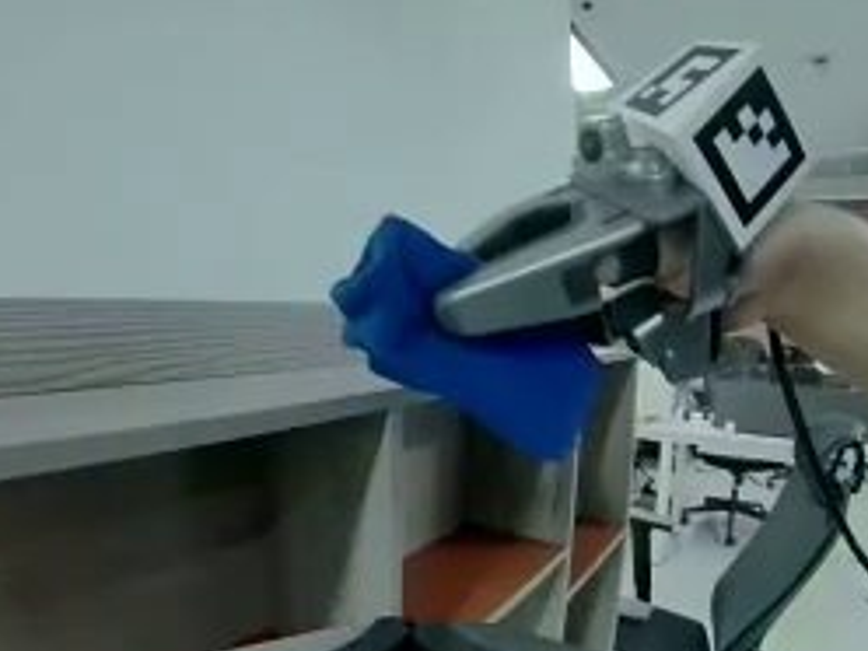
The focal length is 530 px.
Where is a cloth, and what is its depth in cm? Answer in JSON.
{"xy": [463, 348], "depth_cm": 24.8}
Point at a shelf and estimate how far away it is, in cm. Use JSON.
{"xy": [15, 390], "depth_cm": 24.8}
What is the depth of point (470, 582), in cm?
49.9
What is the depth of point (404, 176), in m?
0.522
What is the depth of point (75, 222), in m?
0.284
